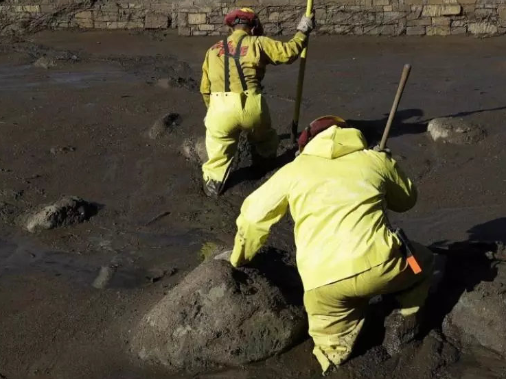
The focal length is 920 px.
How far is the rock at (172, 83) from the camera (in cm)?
1066.4
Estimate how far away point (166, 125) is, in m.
8.844
